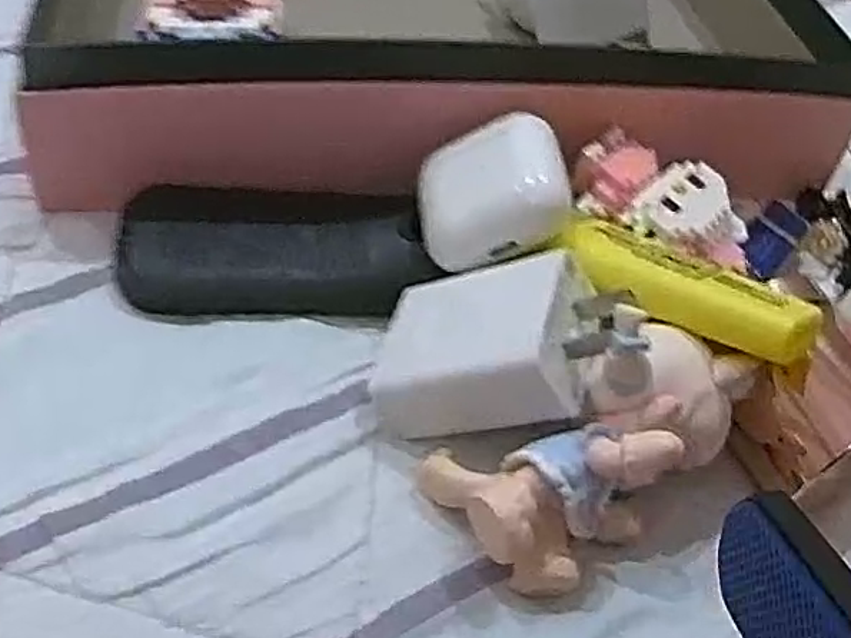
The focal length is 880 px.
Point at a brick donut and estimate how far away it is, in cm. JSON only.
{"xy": [215, 9], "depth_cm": 30.7}
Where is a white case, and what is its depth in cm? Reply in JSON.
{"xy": [491, 192], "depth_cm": 23.3}
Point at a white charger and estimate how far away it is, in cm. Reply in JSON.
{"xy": [476, 364], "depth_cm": 20.2}
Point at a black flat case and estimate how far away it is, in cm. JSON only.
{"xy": [269, 256], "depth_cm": 24.7}
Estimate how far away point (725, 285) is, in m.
0.203
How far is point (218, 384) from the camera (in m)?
0.226
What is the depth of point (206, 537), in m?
0.195
